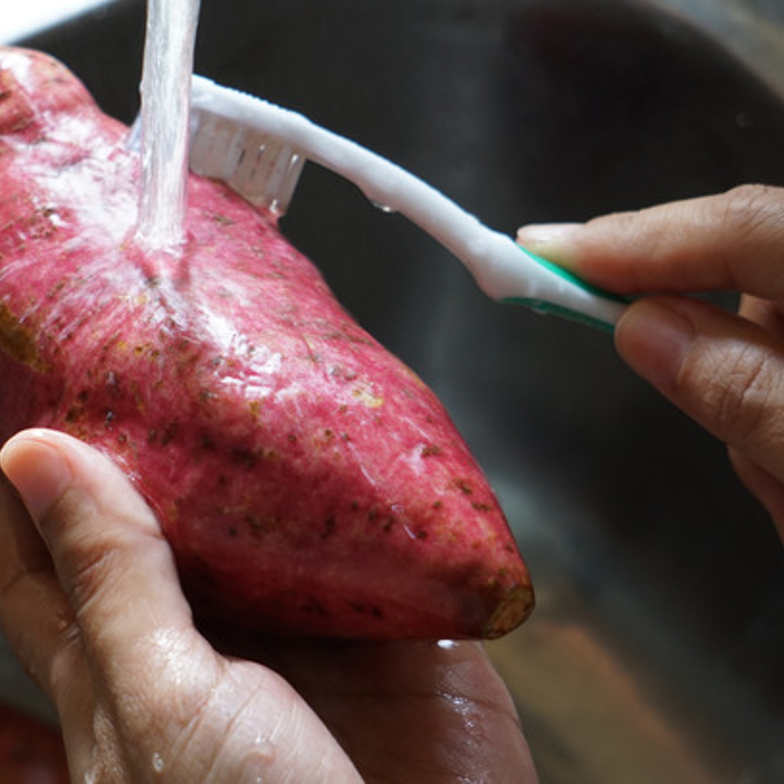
Estimate how far the toothbrush at (293, 139) lies from the sweet potato at (206, 377) in the physical scene. Report lengths in centimetres. 7.8 centimetres
What's the range from the camera to the sweet potato at (206, 377)? Report lengths in centimetres. 38.5 centimetres
